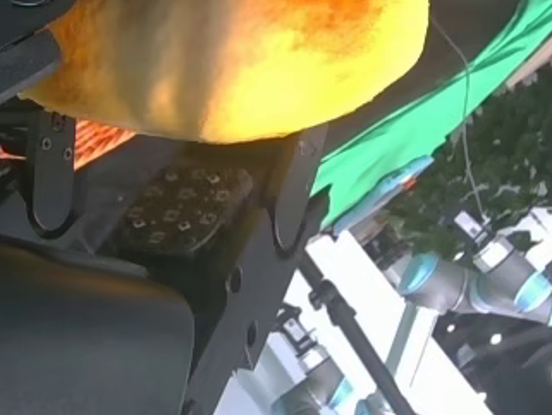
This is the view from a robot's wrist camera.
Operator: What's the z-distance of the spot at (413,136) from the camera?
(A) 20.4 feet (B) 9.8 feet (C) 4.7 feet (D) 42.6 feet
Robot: C
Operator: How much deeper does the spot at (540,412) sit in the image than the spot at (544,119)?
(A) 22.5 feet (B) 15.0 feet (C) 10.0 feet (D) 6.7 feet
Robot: D
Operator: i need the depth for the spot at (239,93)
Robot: 0.3 feet.
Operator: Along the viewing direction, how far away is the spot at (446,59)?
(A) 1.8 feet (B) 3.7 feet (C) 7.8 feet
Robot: B
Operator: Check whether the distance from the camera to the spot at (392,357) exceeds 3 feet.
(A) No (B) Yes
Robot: B
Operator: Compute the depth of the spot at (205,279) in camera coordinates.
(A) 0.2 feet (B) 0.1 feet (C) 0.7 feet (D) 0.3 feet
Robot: D
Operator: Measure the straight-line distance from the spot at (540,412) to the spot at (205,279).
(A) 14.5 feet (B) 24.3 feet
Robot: B
